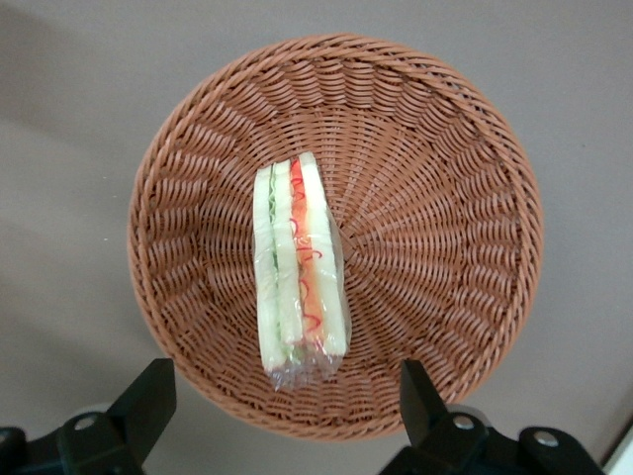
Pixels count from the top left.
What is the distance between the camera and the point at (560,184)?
About 0.311 metres
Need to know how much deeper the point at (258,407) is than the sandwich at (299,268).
About 0.079 metres
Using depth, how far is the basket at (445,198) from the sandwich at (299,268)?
About 0.145 metres
